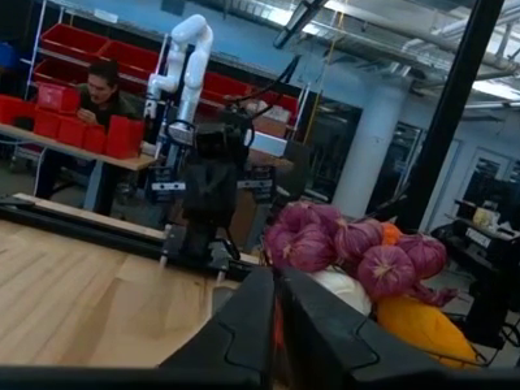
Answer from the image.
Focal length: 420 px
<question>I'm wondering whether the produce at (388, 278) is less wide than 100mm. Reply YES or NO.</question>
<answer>YES.</answer>
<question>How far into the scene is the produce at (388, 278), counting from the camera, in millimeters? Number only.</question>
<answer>375</answer>
